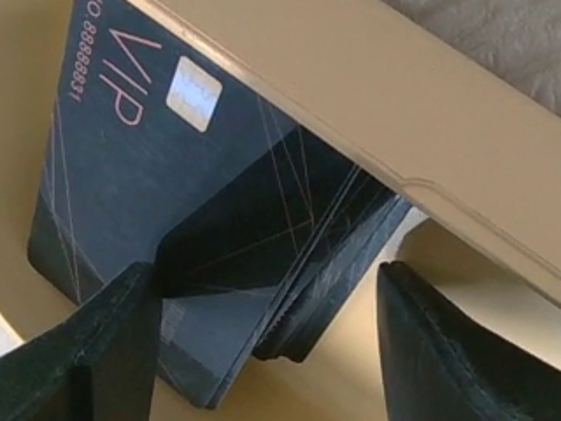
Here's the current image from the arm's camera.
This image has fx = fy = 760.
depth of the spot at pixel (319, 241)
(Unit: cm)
About 12.7 centimetres
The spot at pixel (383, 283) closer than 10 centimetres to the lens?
No
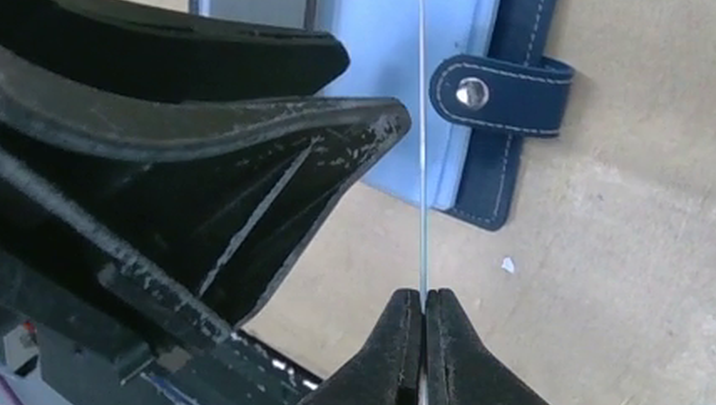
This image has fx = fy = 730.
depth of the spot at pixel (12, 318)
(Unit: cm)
About 17.1 centimetres
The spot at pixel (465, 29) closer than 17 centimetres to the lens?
No
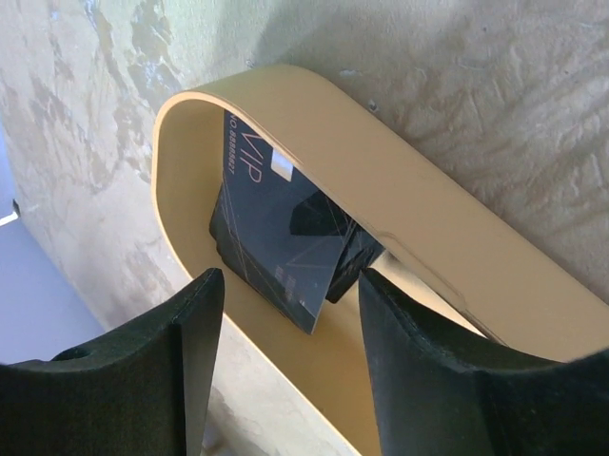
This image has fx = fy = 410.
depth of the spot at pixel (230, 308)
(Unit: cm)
About 17.7 centimetres
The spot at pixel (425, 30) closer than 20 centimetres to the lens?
Yes
